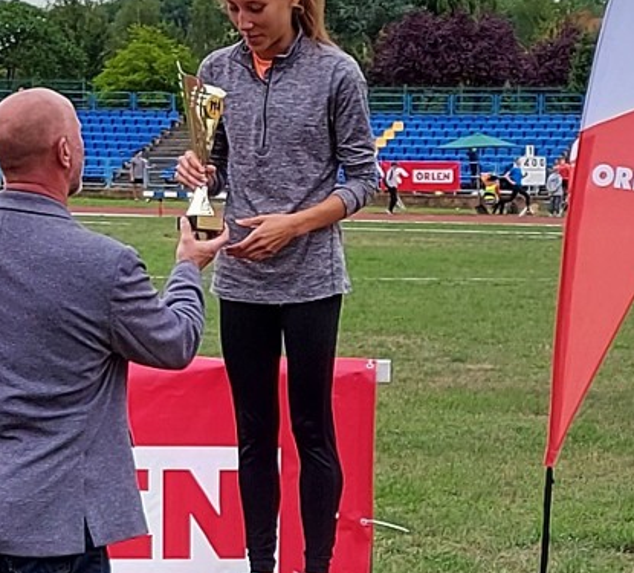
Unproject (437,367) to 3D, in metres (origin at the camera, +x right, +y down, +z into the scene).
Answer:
(1.00, 0.67, 14.20)

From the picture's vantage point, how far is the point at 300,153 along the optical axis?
4640 mm

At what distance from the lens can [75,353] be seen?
382 centimetres

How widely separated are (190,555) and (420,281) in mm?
15908

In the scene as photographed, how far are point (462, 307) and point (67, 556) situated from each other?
593 inches

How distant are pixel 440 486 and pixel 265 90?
5194mm

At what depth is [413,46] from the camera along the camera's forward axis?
72303 mm

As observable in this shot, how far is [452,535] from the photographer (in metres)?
8.41

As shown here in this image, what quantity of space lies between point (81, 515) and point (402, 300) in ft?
51.8

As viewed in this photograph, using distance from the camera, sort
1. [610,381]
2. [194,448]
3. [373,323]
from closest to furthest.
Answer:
[194,448], [610,381], [373,323]

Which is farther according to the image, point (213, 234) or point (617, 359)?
point (617, 359)

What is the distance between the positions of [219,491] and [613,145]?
1874 millimetres

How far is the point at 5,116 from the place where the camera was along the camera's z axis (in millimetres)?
3870

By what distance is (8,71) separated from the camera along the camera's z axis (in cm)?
6972

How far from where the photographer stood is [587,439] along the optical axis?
11057 mm

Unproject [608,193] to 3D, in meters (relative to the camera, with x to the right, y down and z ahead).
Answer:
(0.93, -0.29, 5.48)

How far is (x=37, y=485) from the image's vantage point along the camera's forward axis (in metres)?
3.76

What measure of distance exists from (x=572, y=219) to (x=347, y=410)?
118 cm

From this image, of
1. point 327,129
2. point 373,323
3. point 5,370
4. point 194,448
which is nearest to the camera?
point 5,370

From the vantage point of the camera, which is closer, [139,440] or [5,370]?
[5,370]

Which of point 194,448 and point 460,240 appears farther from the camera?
point 460,240

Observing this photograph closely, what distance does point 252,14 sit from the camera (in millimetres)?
4560

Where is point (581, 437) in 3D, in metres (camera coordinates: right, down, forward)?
(1.72, 0.98, 11.11)
